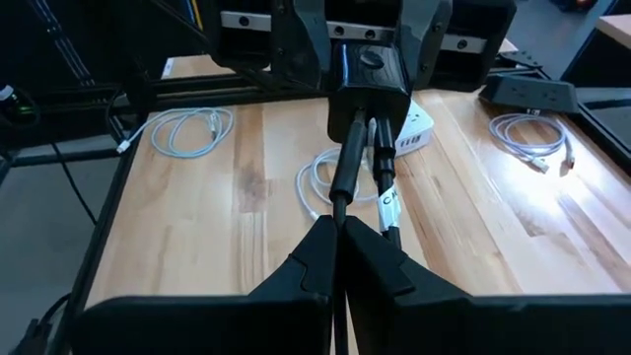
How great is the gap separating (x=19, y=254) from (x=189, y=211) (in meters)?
1.378

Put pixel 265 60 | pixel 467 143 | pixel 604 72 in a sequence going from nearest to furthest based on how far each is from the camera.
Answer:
pixel 265 60 → pixel 467 143 → pixel 604 72

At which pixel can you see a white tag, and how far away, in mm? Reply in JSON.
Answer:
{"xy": [388, 206], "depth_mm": 111}

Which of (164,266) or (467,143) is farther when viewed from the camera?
(467,143)

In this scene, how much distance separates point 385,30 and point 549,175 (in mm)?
406

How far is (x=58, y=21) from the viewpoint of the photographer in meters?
1.431

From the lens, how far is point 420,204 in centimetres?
42.9

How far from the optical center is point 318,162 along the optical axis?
481mm

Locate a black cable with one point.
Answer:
[344, 169]

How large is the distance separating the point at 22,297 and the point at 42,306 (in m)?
0.102

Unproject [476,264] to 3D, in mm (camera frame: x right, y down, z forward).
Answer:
(190, 106, 373)

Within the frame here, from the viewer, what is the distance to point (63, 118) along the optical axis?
0.560 meters

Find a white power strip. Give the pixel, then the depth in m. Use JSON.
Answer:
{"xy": [414, 124], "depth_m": 0.474}

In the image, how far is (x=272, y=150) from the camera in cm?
50.1

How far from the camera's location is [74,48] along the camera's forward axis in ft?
5.010

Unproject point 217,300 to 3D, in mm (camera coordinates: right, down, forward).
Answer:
(-11, 14, 35)

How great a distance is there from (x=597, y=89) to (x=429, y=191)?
223.2 centimetres

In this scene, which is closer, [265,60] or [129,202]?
[265,60]

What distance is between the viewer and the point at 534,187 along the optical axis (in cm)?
44.6

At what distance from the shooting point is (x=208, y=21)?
0.652ft
